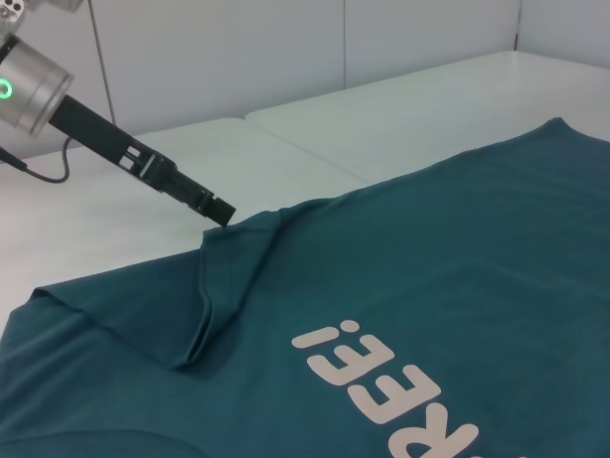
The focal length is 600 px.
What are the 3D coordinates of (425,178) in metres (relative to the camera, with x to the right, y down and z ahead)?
(0.133, -0.056, 0.664)

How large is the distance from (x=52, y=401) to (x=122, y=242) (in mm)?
213

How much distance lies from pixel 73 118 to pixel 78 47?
391mm

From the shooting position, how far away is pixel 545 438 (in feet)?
1.108

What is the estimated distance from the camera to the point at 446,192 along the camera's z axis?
0.631 metres

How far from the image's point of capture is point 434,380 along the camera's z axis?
385mm

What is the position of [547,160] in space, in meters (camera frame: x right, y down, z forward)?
(0.276, -0.078, 0.686)

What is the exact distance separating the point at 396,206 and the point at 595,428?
0.308m

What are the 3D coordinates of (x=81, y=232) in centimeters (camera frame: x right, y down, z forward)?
(-22.0, 0.4, 60.0)

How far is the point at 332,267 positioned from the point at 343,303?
5.3 centimetres

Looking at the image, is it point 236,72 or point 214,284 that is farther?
point 236,72

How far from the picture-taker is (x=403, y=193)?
63.4 centimetres

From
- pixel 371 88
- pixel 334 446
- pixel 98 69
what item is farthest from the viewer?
pixel 371 88

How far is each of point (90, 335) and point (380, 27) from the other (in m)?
0.766

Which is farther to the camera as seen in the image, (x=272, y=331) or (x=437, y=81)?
(x=437, y=81)

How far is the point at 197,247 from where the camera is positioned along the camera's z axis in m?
0.556

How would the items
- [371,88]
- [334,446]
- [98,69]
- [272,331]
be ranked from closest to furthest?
[334,446], [272,331], [98,69], [371,88]

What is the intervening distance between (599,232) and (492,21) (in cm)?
73.6

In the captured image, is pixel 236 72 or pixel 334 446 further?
pixel 236 72

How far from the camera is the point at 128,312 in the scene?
466 millimetres

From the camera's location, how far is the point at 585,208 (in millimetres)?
580

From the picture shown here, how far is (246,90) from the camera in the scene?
0.934m

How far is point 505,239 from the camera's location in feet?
1.756
